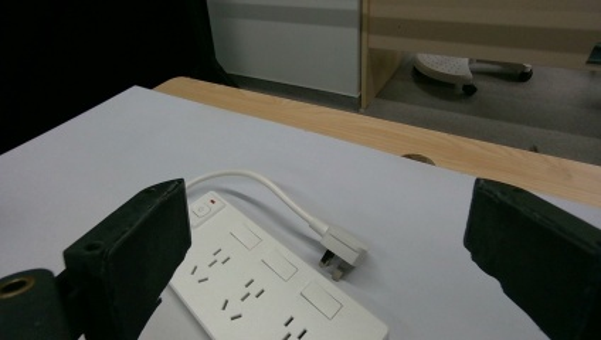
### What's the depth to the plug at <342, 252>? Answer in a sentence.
From where the picture was taken, the plug at <342, 252> is about 24.4 centimeters away.

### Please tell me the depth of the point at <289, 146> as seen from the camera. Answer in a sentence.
Measured from the camera, the point at <289, 146> is 40.7 centimeters away.

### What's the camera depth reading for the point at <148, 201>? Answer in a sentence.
Looking through the camera, the point at <148, 201> is about 7.5 centimeters away.

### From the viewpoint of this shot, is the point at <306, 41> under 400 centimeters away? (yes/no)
yes

